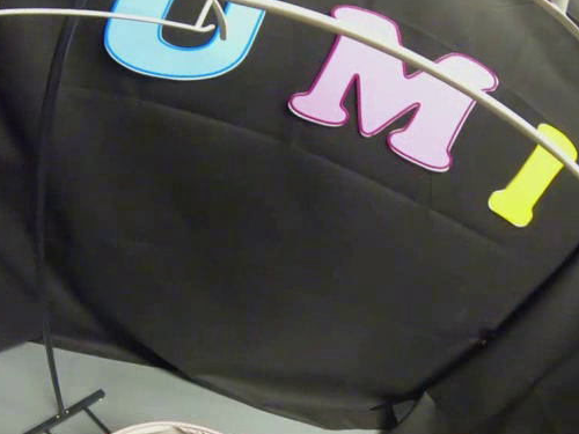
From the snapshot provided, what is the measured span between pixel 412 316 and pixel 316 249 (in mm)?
253

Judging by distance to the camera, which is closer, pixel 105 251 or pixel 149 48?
pixel 149 48

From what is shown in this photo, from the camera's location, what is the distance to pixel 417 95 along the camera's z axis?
55.1cm

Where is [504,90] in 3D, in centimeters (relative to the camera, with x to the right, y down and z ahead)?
(37.1, -27.2, 53.4)

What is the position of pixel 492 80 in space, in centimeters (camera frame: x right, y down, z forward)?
(34.5, -28.6, 52.7)

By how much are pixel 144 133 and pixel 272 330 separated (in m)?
0.512

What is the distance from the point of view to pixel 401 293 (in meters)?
0.670

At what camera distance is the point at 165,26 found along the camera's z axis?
18.25 inches

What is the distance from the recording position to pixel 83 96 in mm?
521

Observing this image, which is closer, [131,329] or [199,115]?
[199,115]

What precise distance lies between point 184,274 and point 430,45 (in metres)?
0.643

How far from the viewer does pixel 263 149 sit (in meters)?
0.585

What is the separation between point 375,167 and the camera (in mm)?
602

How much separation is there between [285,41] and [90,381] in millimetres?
902

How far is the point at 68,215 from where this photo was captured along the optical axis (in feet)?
2.001

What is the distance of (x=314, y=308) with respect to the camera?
716mm

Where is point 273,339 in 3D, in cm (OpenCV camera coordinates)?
(-3.1, 29.9, 75.6)

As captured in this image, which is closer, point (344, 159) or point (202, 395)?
point (344, 159)

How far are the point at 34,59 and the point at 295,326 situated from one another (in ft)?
2.584

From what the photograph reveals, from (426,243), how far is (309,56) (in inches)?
15.83

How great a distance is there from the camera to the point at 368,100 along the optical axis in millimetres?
560
